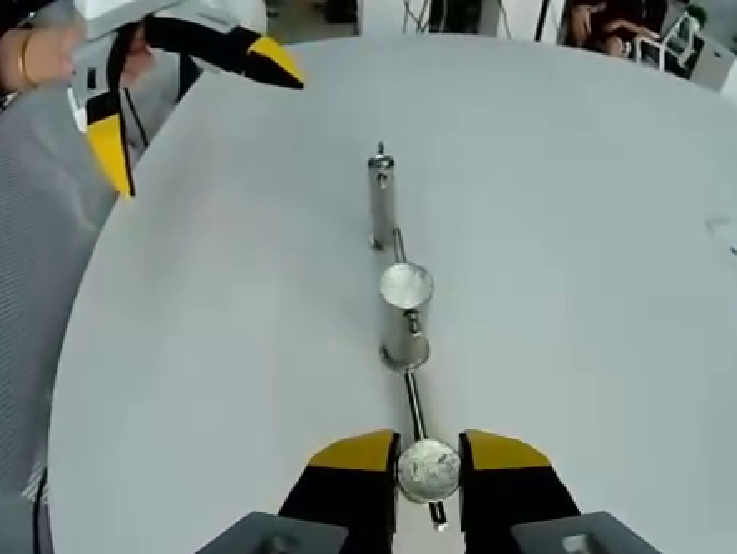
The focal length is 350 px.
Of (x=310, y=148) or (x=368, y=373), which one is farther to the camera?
(x=310, y=148)

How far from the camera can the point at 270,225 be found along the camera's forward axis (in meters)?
0.240

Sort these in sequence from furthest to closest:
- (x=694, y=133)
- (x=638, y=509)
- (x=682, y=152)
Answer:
(x=694, y=133), (x=682, y=152), (x=638, y=509)

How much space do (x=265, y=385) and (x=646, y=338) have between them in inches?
8.94

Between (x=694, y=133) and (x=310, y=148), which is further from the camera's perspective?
(x=694, y=133)

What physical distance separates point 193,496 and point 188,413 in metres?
0.047

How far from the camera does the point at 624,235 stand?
214 mm

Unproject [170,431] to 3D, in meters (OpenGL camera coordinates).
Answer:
(-0.113, -0.085, -0.161)

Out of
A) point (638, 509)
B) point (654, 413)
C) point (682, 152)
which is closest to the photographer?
point (638, 509)

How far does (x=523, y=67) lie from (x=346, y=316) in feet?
1.403

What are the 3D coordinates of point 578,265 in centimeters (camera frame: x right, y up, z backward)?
(13.7, 0.8, -20.3)

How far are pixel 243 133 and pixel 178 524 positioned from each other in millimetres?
327

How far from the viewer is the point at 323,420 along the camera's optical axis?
0.163m

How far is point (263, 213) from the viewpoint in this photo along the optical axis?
247mm

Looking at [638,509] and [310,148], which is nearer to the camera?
[638,509]

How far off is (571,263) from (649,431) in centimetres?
12.0

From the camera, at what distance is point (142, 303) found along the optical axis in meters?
0.211

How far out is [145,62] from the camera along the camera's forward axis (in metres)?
0.195

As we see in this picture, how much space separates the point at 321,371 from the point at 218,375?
6.0 centimetres

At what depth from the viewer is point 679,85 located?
433 mm

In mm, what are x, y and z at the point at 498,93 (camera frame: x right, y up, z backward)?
(140, 206, -337)

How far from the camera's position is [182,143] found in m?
0.323

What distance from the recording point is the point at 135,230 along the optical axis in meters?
0.253
